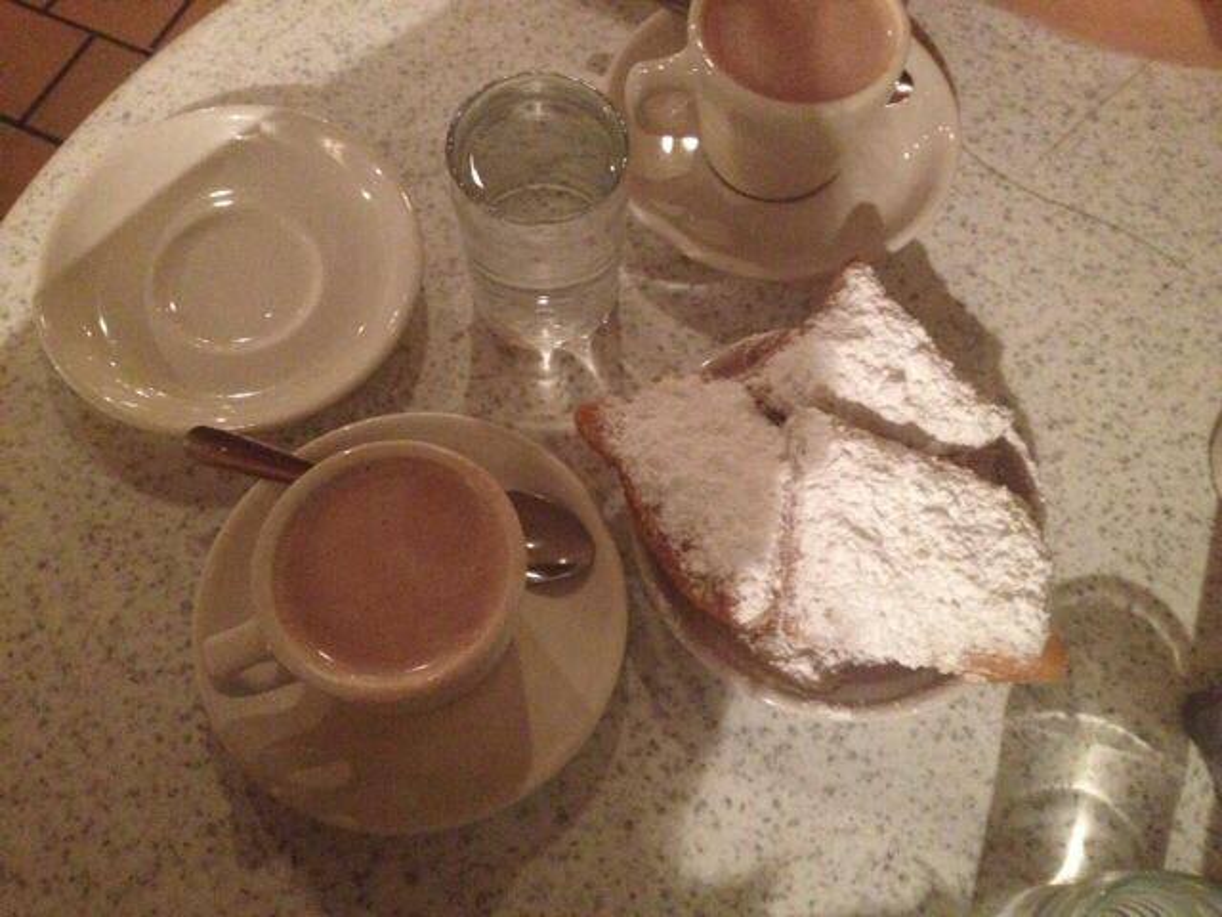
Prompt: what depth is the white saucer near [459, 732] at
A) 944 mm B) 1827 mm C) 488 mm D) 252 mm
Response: C

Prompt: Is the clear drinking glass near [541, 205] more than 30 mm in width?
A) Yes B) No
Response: A

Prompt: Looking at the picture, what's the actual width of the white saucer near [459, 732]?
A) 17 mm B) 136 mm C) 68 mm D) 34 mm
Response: B

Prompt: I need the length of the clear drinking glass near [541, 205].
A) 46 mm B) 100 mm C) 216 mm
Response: B

